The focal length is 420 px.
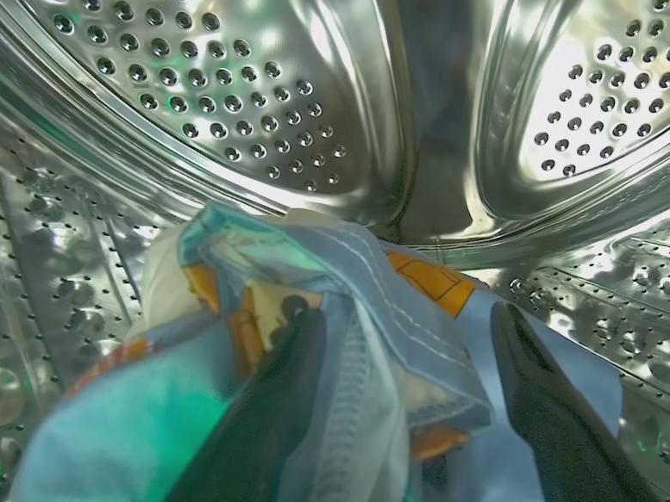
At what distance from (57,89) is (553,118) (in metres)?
0.306

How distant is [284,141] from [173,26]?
0.089 meters

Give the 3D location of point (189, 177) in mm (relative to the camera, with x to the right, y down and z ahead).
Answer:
(-97, -50, 309)

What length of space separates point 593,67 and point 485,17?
8.4 cm

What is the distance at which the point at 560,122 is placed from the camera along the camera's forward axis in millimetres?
260

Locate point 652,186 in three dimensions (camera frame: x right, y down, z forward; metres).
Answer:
(0.212, -0.044, 0.253)

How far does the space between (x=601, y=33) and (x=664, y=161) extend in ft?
0.314

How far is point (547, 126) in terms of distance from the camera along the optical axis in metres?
0.263

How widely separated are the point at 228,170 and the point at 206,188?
0.066 feet

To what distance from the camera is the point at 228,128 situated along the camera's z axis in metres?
0.298

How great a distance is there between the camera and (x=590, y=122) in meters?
0.257

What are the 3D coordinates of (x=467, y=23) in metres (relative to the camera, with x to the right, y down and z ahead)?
(0.069, -0.122, 0.215)

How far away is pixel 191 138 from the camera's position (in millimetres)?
305

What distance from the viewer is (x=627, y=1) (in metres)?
0.210

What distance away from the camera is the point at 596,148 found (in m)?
0.267

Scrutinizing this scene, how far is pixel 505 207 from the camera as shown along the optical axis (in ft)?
1.005

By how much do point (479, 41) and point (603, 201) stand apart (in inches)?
5.82

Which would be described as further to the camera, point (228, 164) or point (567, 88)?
point (228, 164)

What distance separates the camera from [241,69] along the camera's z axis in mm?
270
